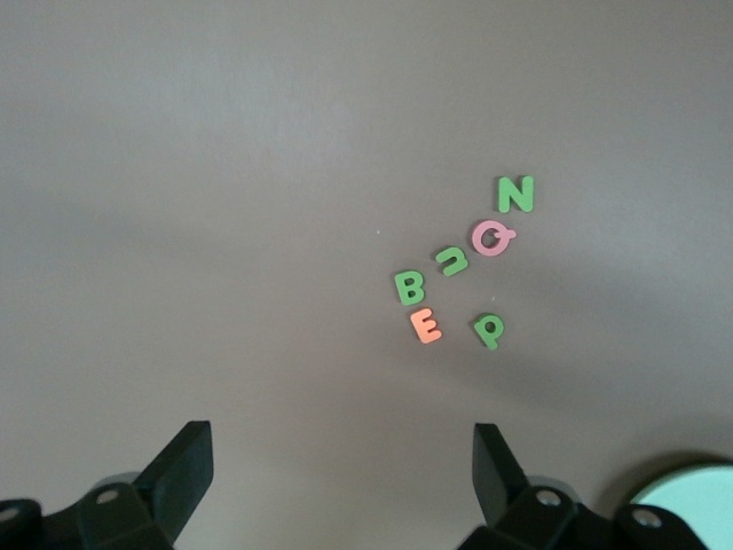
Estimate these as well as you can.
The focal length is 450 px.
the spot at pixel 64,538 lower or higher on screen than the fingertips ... lower
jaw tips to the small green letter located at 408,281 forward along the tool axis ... 266 mm
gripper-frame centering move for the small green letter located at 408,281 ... 46 mm to the right; 38 mm up
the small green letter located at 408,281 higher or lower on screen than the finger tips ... higher
